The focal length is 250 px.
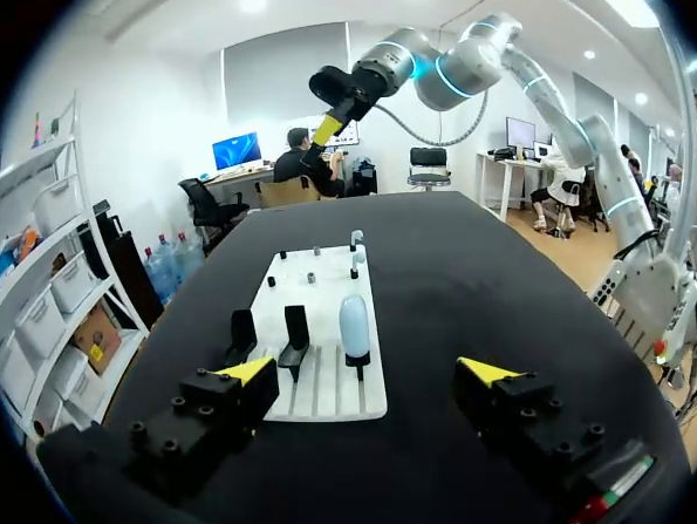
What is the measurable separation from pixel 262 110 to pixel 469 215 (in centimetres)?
275.9

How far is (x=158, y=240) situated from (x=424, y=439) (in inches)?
99.08

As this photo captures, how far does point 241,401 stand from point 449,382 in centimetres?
18.2

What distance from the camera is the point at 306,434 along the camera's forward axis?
163mm

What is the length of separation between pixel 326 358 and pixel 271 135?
9.487ft

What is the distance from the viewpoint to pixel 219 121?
7.813 ft

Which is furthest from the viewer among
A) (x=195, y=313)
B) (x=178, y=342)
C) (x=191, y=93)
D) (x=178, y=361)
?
(x=191, y=93)

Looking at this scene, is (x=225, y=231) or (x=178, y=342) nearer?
(x=178, y=342)

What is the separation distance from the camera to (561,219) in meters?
2.031

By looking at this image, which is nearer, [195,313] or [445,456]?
[445,456]

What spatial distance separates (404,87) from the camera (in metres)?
2.183

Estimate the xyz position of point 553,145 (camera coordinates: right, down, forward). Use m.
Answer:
(2.574, -1.537, 2.069)

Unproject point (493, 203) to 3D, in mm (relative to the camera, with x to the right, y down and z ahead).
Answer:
(1714, -718, 2516)

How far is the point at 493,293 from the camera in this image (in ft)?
0.947

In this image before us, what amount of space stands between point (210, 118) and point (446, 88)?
3160 millimetres

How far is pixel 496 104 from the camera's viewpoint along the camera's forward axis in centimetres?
202.2

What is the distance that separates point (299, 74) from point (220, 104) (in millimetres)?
1027

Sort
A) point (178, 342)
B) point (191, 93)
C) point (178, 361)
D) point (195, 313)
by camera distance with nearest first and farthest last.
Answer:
1. point (178, 361)
2. point (178, 342)
3. point (195, 313)
4. point (191, 93)

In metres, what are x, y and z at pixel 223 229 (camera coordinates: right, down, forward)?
(-1.179, -0.313, 2.093)

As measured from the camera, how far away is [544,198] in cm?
197.1

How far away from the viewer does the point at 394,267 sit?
0.370 metres

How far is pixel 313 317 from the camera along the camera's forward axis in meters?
0.283

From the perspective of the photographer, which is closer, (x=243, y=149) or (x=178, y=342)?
(x=178, y=342)
